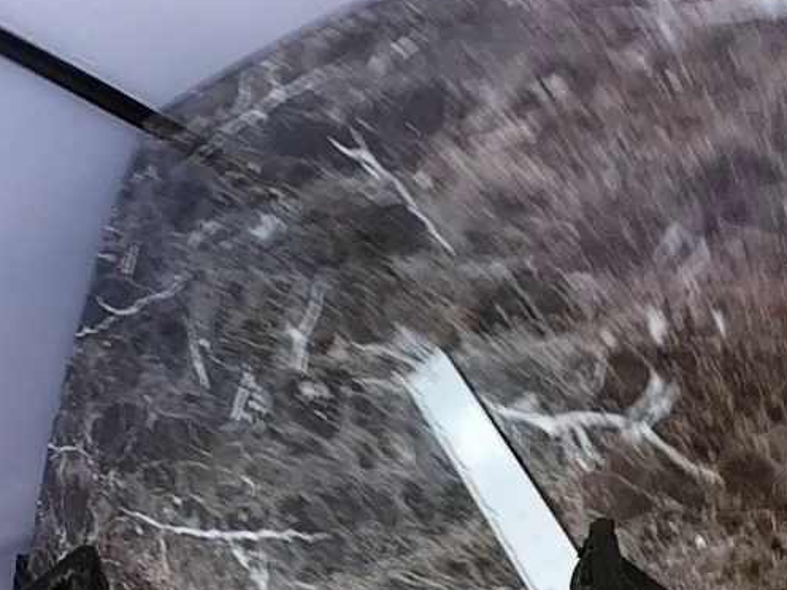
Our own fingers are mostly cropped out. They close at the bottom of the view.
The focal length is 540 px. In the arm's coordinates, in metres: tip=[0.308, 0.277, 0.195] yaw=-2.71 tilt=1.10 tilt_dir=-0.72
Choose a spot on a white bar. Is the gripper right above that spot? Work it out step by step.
White bar: at (533, 540)
Where the gripper would land: (577, 566)
Offset right in the picture ≈ -0.020 m
Offset up in the picture ≈ 0.016 m
Picture right, in the arm's axes = (cos(yaw), sin(yaw)) = (cos(-2.71), sin(-2.71)) = (-0.908, -0.418)
Picture up, in the arm's axes = (-sin(yaw), cos(yaw)) = (0.418, -0.908)
Move = offset right × picture right + offset up × picture up = -0.020 × (-0.908, -0.418) + 0.016 × (0.418, -0.908) = (0.025, -0.006) m
Target = tip + move = (0.308, 0.277) + (0.025, -0.006) = (0.333, 0.271) m
Length of the move = √(0.025² + (-0.006)²) = 0.026 m
Lined up (within 0.02 m)? 0.026 ≥ 0.02, so no
